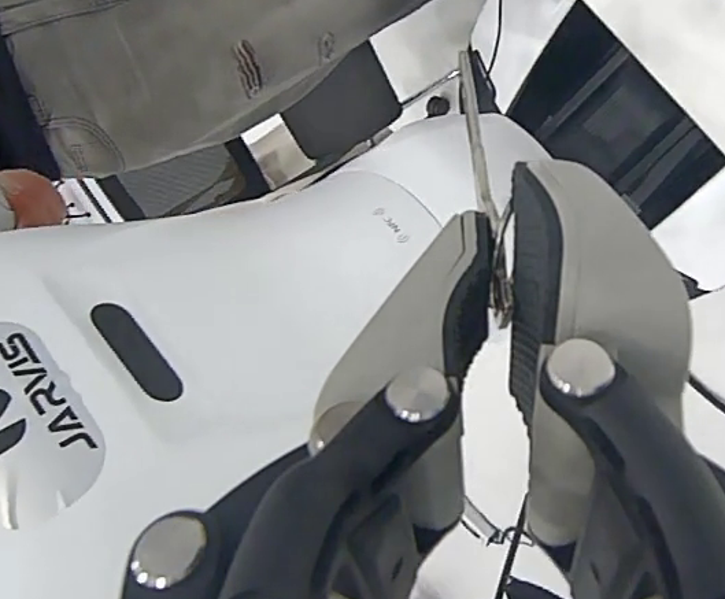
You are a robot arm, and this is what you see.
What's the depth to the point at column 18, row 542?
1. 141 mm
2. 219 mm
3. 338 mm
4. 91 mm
3.

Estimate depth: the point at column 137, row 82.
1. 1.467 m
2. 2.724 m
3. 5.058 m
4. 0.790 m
4.

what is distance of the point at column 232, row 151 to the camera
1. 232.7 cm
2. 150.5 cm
2.

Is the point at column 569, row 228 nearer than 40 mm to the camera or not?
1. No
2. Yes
1.

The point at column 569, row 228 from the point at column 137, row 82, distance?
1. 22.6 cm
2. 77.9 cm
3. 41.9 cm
2.

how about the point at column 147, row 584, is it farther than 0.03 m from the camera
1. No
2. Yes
2.

